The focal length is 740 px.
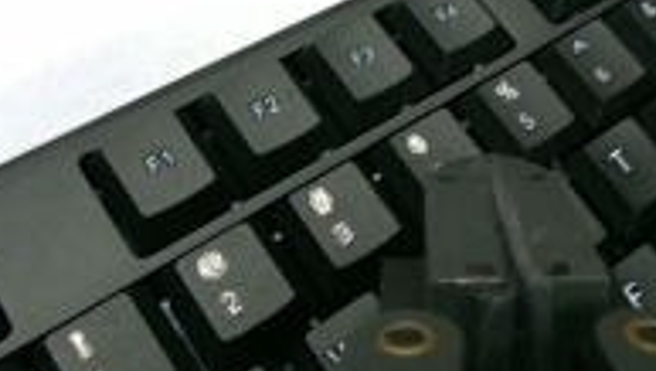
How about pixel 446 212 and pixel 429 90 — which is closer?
pixel 446 212

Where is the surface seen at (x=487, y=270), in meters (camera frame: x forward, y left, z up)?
(0.077, -0.017, -0.009)

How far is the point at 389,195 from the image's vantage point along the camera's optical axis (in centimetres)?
12.0

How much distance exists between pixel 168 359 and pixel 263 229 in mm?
23

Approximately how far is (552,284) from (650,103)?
0.07 metres

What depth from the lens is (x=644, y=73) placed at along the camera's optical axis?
0.423 feet

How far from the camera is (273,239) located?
0.12m

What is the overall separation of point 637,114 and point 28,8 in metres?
0.12

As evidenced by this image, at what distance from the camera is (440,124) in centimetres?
12.1

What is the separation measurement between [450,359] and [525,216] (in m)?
0.02

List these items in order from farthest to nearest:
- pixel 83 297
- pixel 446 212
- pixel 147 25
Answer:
1. pixel 147 25
2. pixel 83 297
3. pixel 446 212

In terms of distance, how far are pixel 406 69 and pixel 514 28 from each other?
26 mm

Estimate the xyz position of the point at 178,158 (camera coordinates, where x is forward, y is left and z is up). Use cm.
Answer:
(11.6, 2.2, 0.4)

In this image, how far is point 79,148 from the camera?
119 mm

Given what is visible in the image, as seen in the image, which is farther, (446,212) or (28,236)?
(28,236)

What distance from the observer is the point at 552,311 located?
73 millimetres

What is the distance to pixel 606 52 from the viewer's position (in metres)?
0.13

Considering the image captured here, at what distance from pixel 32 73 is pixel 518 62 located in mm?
91

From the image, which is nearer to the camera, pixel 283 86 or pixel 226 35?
pixel 283 86

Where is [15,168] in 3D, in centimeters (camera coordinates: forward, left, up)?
(11.7, 4.6, 0.3)

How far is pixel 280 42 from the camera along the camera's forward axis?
129mm

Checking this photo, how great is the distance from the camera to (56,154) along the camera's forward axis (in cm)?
11.8

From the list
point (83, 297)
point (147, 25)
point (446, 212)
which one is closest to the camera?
point (446, 212)
